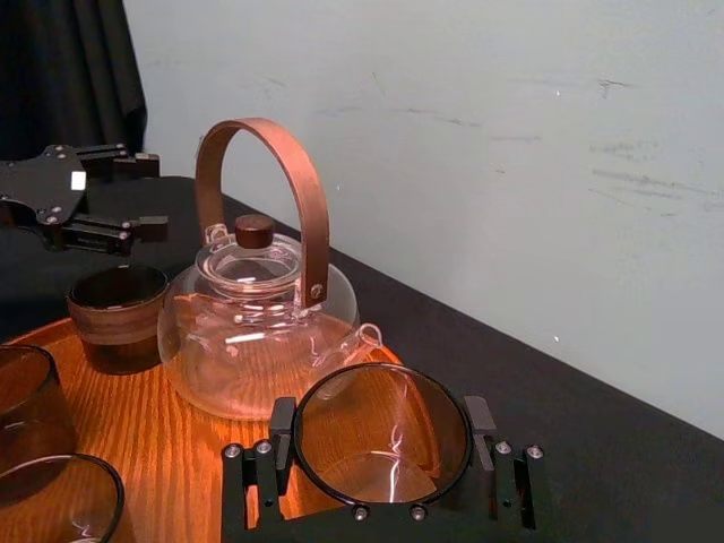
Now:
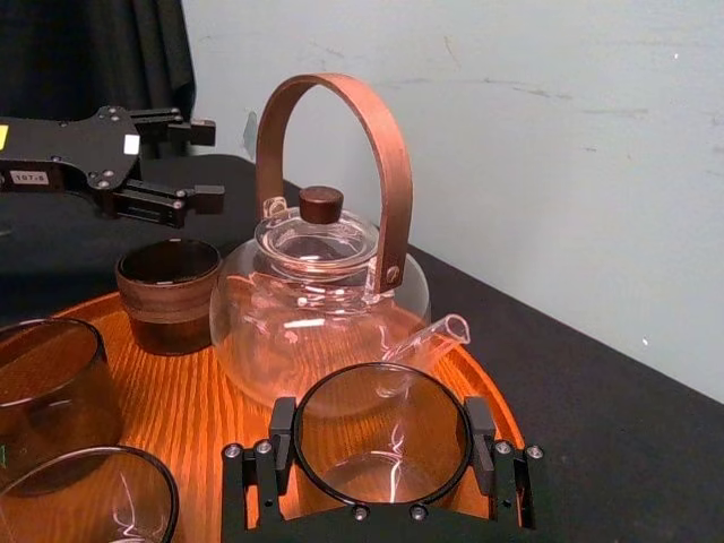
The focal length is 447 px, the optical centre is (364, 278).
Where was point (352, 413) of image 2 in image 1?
hidden
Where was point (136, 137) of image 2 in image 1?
[82, 173]
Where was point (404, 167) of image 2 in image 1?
[319, 200]
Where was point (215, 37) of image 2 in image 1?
[163, 64]
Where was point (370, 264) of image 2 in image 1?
[296, 283]
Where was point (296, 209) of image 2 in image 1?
[233, 236]
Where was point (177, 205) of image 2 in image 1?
[123, 236]
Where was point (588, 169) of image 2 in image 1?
[499, 188]
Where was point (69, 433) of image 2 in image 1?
[24, 450]
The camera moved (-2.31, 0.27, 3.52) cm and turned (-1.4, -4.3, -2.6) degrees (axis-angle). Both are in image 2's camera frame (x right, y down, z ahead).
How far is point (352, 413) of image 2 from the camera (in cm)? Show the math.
In image 1: hidden, so can't triangulate
Depth by eye ≈ 19.0 cm
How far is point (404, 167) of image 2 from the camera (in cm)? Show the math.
In image 1: (319, 200)
Lens distortion: small
With the camera's turn undone = (319, 200) rotated by (1.4, 4.3, 2.6) degrees = (356, 188)
Parallax in x = 356 - 404 = -48 px
Pixels from centre = 356 - 364 = -8 px
Depth = (focal length * move right - pixels from centre * move ahead) / parallax = (447 * (-2.31) - (-8) * 3.52) / (-48) = (-1032.57 - (-28.16)) / (-48) = -1004.41 / (-48) = 20.9 cm
